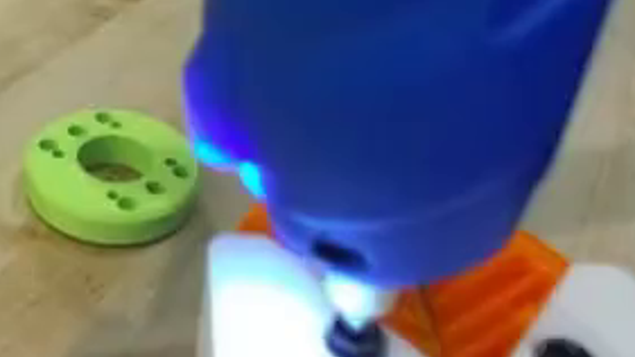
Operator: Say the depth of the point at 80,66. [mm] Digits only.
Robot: 492
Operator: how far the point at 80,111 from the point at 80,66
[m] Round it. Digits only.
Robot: 0.05
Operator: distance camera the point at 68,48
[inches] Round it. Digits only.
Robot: 20
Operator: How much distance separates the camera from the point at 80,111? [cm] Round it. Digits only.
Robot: 46
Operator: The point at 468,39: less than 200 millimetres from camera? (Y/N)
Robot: Y.
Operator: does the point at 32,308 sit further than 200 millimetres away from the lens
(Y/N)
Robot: Y.
